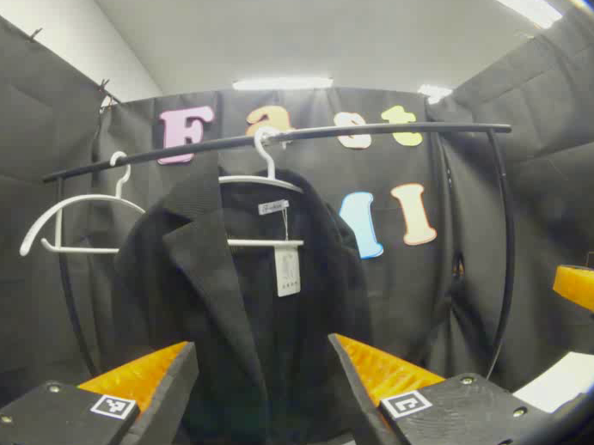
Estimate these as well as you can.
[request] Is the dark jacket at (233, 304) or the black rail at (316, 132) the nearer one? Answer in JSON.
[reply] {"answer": "dark jacket"}
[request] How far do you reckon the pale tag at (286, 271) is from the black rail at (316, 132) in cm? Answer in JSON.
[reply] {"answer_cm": 25.6}
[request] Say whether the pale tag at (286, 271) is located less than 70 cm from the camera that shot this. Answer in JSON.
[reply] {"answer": true}
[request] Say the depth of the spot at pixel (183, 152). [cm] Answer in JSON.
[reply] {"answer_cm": 41.7}
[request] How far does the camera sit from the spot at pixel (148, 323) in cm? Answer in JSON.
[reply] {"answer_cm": 24.6}
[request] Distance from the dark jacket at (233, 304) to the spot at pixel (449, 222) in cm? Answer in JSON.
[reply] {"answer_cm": 102.3}
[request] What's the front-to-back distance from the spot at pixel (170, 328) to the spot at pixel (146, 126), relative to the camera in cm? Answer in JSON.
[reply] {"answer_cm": 87.9}
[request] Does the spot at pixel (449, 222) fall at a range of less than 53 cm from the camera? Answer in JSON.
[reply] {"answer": false}
